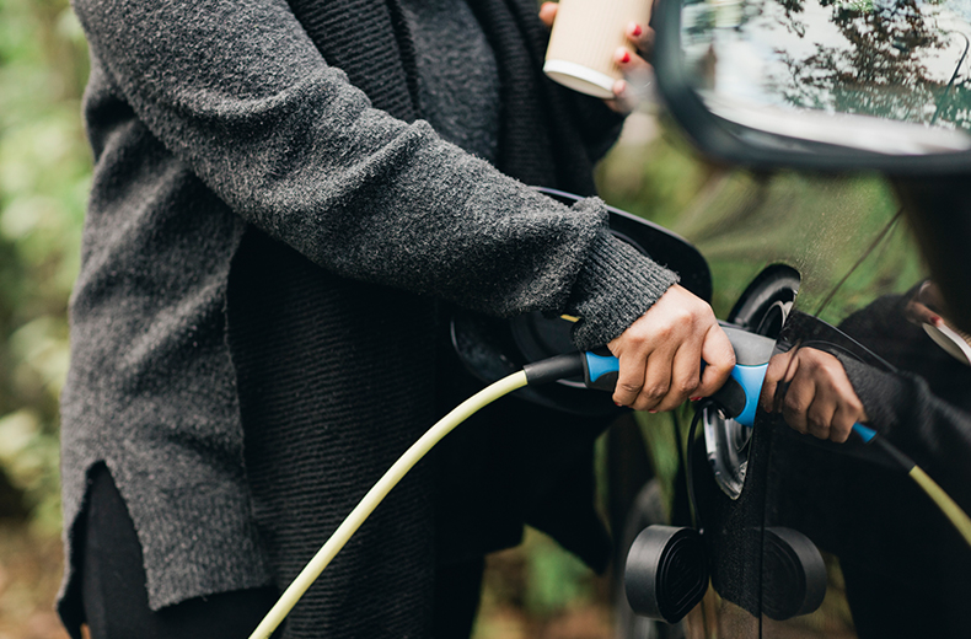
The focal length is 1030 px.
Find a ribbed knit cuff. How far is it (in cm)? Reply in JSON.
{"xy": [613, 290], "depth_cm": 79.3}
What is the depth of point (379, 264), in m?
0.828
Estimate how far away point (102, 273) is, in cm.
98.0
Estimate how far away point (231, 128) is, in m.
0.816
